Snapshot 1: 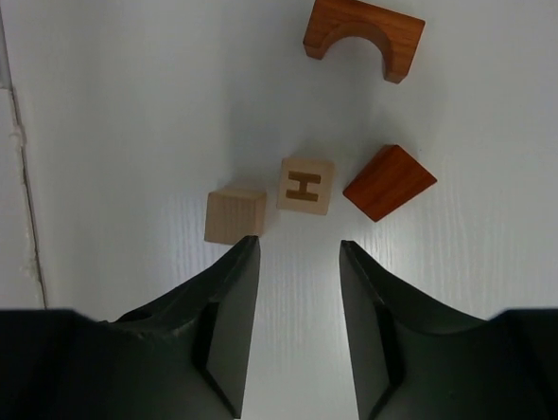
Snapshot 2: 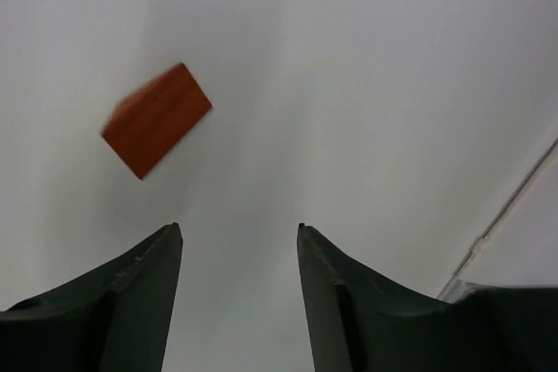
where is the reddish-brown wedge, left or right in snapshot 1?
Right.
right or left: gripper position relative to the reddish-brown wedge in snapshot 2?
Right.
